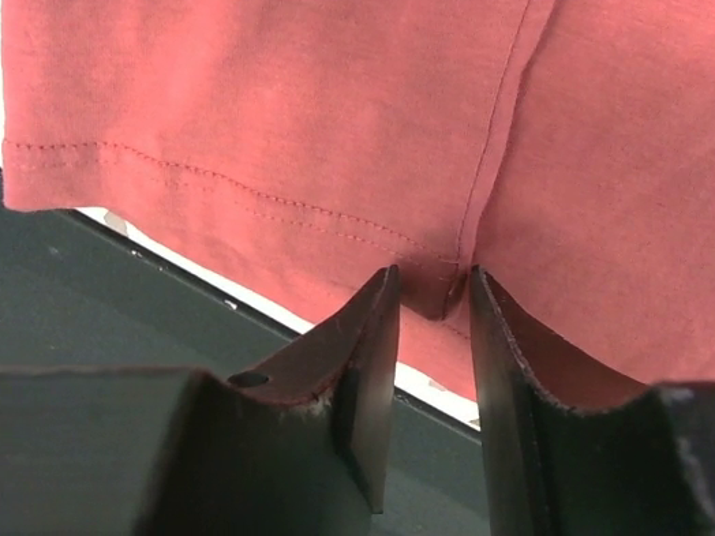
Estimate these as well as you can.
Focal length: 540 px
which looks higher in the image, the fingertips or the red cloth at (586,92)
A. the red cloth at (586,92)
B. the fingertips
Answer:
A.
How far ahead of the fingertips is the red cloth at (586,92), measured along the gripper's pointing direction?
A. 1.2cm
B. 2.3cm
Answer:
B.
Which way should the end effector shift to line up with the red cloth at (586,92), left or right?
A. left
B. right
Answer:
B.
